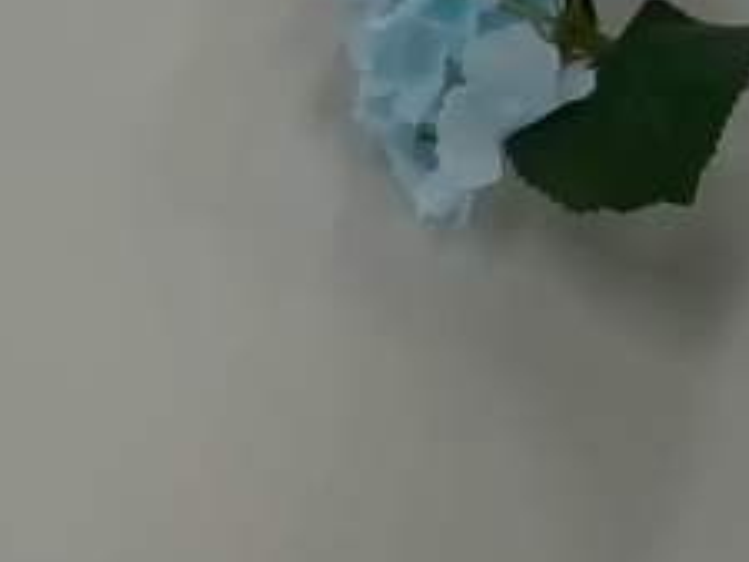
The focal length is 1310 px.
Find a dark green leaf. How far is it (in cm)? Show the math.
Pixel: (660, 104)
Edge pixels: (564, 208), (741, 27)
Apparent size = √((741 - 564)² + (208 - 27)²) = 253 px
Actual size ≈ 7.7 cm
Depth = focal length × actual size / apparent size = 1310 × 7.7 / 253 = 39.9 cm
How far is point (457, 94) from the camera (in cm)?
42.9
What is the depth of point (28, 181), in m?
0.456
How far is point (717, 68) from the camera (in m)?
0.404
